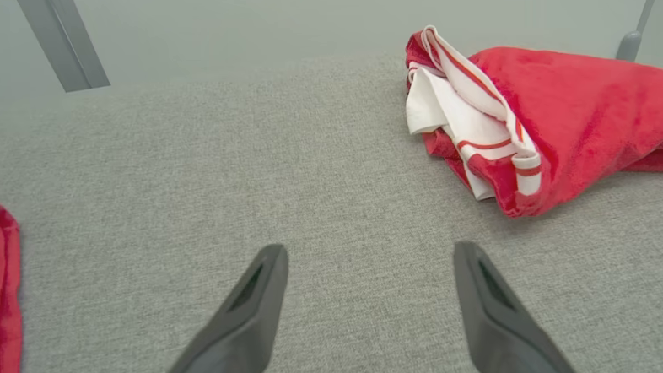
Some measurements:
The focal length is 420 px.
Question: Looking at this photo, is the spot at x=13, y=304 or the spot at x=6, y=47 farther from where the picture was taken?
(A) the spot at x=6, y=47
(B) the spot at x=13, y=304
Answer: A

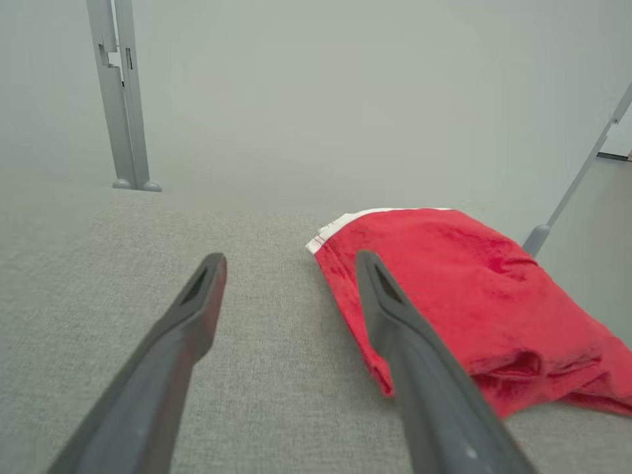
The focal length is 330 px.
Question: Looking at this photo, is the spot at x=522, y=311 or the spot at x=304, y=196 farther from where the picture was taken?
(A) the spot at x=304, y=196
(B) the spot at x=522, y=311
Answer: A

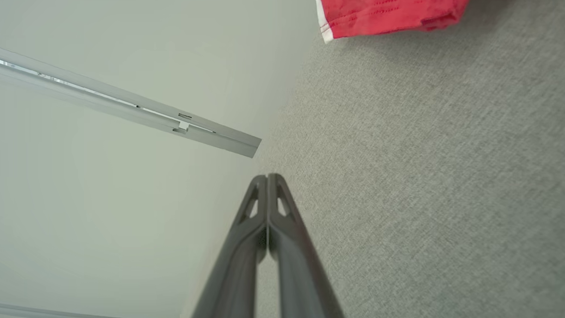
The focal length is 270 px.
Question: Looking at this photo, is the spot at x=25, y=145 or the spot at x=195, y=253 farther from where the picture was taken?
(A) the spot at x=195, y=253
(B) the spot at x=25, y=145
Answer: A

